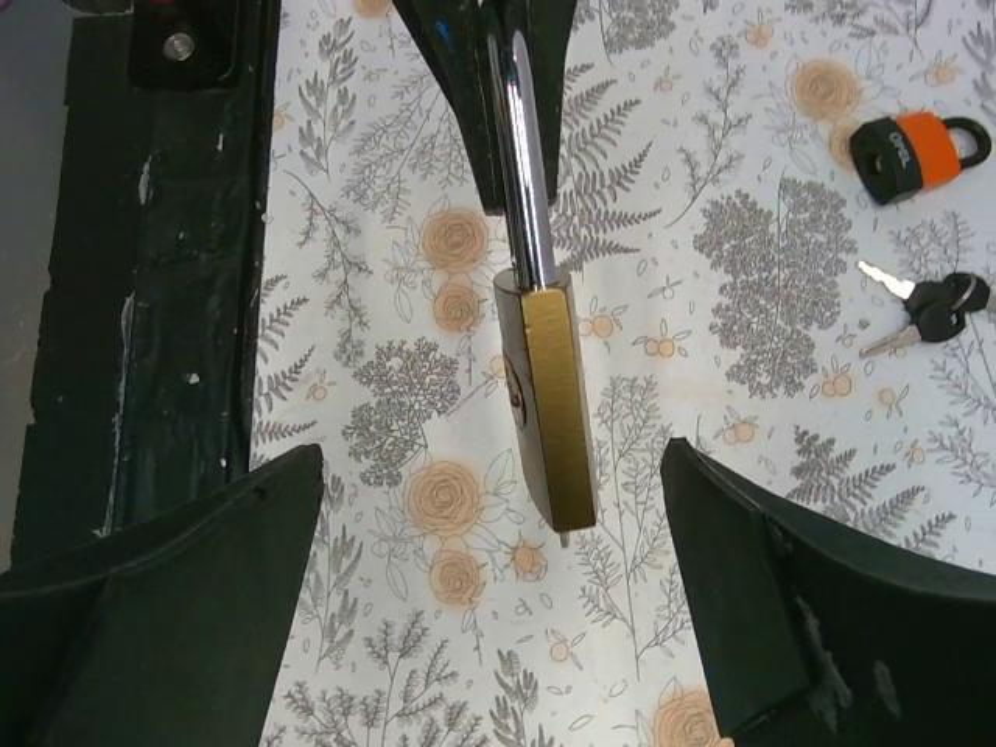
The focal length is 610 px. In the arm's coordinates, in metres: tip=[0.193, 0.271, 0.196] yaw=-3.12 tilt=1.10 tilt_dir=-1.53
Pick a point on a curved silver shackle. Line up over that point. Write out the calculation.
Curved silver shackle: at (526, 209)
Spot straight below the gripper: (509, 492)
Gap right in the image ~ 0.008 m
Gap up in the image ~ 0.047 m
Image right, in the arm's axes = (cos(yaw), sin(yaw)) = (cos(-3.12), sin(-3.12)) = (-1.000, -0.022)
Image up, in the arm's axes = (-sin(yaw), cos(yaw)) = (0.022, -1.000)
Move = gap right * image right + gap up * image up = 0.008 * (-1.000, -0.022) + 0.047 * (0.022, -1.000) = (-0.007, -0.047) m
Goal = tip + move = (0.193, 0.271) + (-0.007, -0.047) = (0.186, 0.224) m
Distance to move = sqrt((-0.007)**2 + (-0.047)**2) = 0.048 m
Lined up already (within 0.02 m)? 0.048 >= 0.02, so no
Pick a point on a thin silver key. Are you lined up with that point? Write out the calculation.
Thin silver key: at (900, 288)
Spot straight below the gripper: (509, 492)
Gap right in the image ~ 0.217 m
Gap up in the image ~ 0.110 m
Image right, in the arm's axes = (cos(yaw), sin(yaw)) = (cos(-3.12), sin(-3.12)) = (-1.000, -0.022)
Image up, in the arm's axes = (-sin(yaw), cos(yaw)) = (0.022, -1.000)
Move = gap right * image right + gap up * image up = 0.217 * (-1.000, -0.022) + 0.110 * (0.022, -1.000) = (-0.215, -0.115) m
Goal = tip + move = (0.193, 0.271) + (-0.215, -0.115) = (-0.022, 0.156) m
Distance to move = sqrt((-0.215)**2 + (-0.115)**2) = 0.244 m
Lined up (within 0.02 m)? 0.244 >= 0.02, so no
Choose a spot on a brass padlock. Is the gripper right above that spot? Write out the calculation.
Brass padlock: at (534, 299)
Spot straight below the gripper: (509, 492)
Gap right in the image ~ 0.010 m
Gap up in the image ~ 0.027 m
Image right, in the arm's axes = (cos(yaw), sin(yaw)) = (cos(-3.12), sin(-3.12)) = (-1.000, -0.022)
Image up, in the arm's axes = (-sin(yaw), cos(yaw)) = (0.022, -1.000)
Move = gap right * image right + gap up * image up = 0.010 * (-1.000, -0.022) + 0.027 * (0.022, -1.000) = (-0.009, -0.027) m
Goal = tip + move = (0.193, 0.271) + (-0.009, -0.027) = (0.184, 0.244) m
Distance to move = sqrt((-0.009)**2 + (-0.027)**2) = 0.028 m
Lined up (within 0.02 m)? 0.028 >= 0.02, so no
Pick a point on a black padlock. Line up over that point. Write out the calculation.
Black padlock: at (904, 156)
Spot straight below the gripper: (509, 492)
Gap right in the image ~ 0.214 m
Gap up in the image ~ 0.175 m
Image right, in the arm's axes = (cos(yaw), sin(yaw)) = (cos(-3.12), sin(-3.12)) = (-1.000, -0.022)
Image up, in the arm's axes = (-sin(yaw), cos(yaw)) = (0.022, -1.000)
Move = gap right * image right + gap up * image up = 0.214 * (-1.000, -0.022) + 0.175 * (0.022, -1.000) = (-0.210, -0.180) m
Goal = tip + move = (0.193, 0.271) + (-0.210, -0.180) = (-0.017, 0.091) m
Distance to move = sqrt((-0.210)**2 + (-0.180)**2) = 0.277 m
Lined up already (within 0.02 m)? 0.277 >= 0.02, so no
